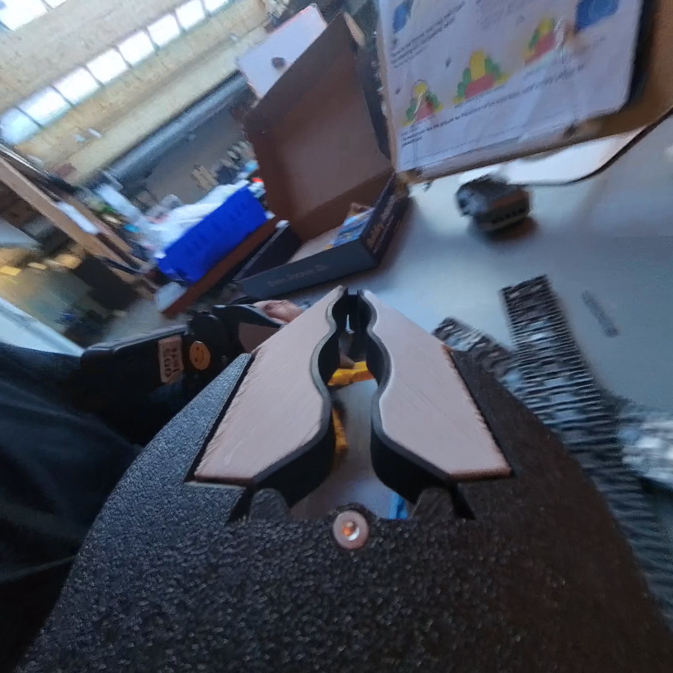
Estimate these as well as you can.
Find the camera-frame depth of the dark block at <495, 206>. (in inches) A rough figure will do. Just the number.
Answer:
13
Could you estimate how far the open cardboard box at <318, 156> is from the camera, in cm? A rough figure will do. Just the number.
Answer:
68
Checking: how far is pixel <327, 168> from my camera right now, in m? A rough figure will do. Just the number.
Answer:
0.67
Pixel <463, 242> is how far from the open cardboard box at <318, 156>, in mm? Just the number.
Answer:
439
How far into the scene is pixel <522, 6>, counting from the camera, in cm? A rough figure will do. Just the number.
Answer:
28
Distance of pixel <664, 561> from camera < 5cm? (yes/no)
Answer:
No.
